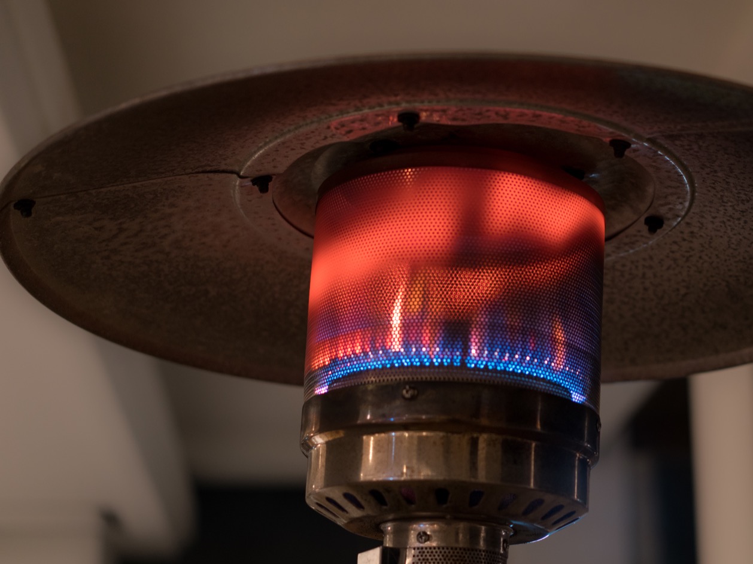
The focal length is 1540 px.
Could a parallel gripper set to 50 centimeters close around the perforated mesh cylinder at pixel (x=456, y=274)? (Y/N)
Y
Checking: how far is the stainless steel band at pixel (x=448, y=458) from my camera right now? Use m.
1.336
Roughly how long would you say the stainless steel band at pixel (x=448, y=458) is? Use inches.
10.0
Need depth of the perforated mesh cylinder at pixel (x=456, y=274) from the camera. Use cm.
138.0
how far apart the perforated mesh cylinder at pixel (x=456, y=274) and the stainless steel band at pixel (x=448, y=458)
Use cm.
16.6
